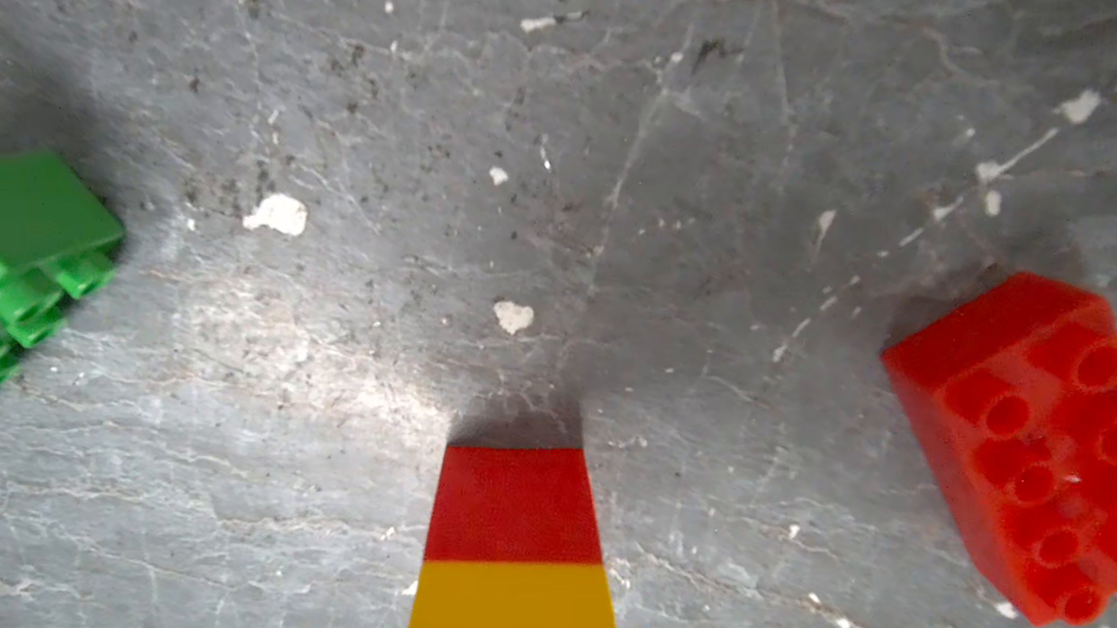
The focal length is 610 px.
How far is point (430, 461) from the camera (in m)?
0.134
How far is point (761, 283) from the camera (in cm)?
11.9
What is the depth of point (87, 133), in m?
0.111
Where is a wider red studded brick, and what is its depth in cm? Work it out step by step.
Pixel: (1011, 376)
Edges: (979, 298), (1113, 592)
Size in the image = sqrt((1113 - 979)^2 + (592 - 298)^2) = 323 px
Real size ≈ 6.1 cm
Depth = focal length * real size / size in the image = 610 * 6.1 / 323 = 11.5 cm
